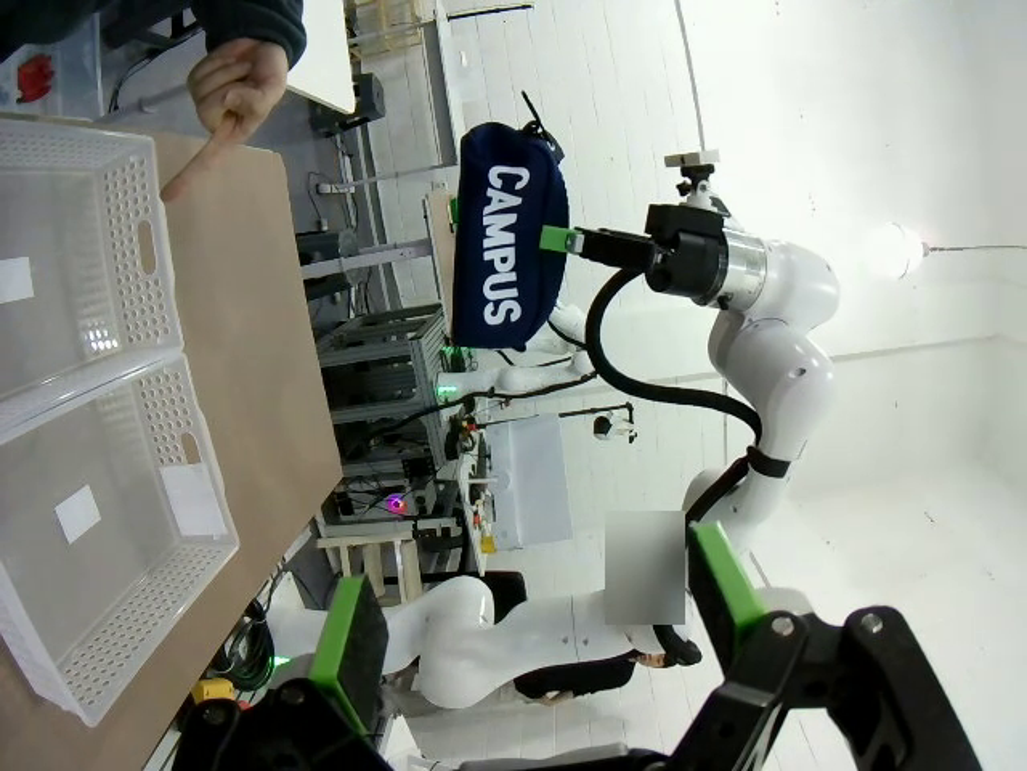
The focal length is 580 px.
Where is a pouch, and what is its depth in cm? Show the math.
Position in the image: (509, 240)
Endpoints: (506, 349), (517, 129)
Span in the image = √((517 - 506)² + (349 - 129)²) = 220 px
True span ≈ 20.2 cm
Distance = focal length · true span / span in the image = 580 · 20.2 / 220 = 53.3 cm
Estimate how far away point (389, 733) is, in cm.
109.0
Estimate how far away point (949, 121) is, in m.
3.397
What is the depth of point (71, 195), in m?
0.406
